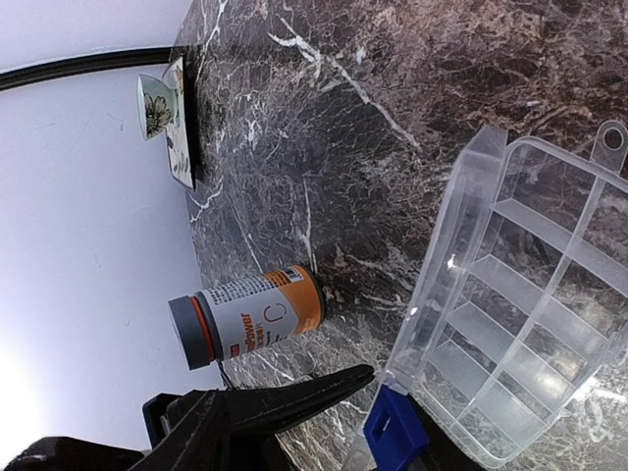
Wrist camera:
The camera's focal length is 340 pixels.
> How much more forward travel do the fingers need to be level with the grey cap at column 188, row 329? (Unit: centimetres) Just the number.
9.1
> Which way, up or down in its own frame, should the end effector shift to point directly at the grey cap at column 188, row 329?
down
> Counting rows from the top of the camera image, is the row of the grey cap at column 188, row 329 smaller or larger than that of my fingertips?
smaller
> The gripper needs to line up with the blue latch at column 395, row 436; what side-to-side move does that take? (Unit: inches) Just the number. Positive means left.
-0.9
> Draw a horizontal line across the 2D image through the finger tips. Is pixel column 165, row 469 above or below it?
below
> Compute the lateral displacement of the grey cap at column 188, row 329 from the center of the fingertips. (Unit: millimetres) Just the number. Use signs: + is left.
+74
